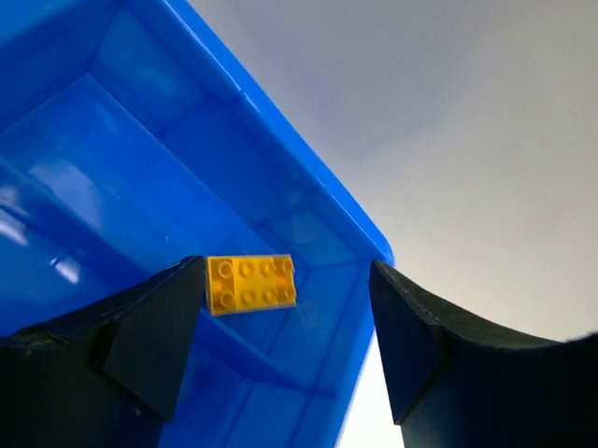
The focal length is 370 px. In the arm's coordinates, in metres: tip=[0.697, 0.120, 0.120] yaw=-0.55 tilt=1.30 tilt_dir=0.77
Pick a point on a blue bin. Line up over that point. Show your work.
Blue bin: at (281, 130)
Where the gripper would land: (186, 290)
Error right in the image ≈ -0.001 m
Error up in the image ≈ 0.066 m
Image right, in the arm's axes = (cos(yaw), sin(yaw)) = (cos(-0.55), sin(-0.55)) = (0.853, -0.523)
Image up, in the arm's axes = (-sin(yaw), cos(yaw)) = (0.523, 0.853)
Move = error right × image right + error up × image up = -0.001 × (0.853, -0.523) + 0.066 × (0.523, 0.853) = (0.034, 0.057) m
Target = tip + move = (0.697, 0.120) + (0.034, 0.057) = (0.731, 0.177) m
Distance to move = √(0.034² + 0.057²) = 0.066 m
Lined up before moving (within 0.02 m)? 0.066 ≥ 0.02, so no
